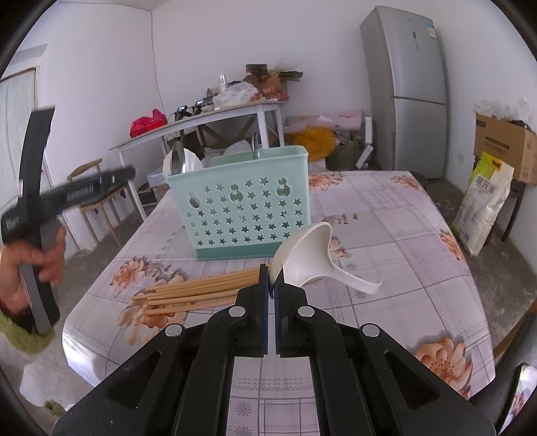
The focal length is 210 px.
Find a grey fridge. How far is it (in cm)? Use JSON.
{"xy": [406, 87], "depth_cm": 115.0}
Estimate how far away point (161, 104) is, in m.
2.118
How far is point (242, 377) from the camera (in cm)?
15.1
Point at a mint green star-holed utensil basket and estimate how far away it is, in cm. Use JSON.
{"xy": [248, 205], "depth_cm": 26.3}
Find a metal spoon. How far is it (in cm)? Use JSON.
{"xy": [175, 162], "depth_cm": 25.1}
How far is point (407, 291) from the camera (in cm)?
20.4
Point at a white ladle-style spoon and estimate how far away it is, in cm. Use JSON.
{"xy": [310, 258], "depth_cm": 14.7}
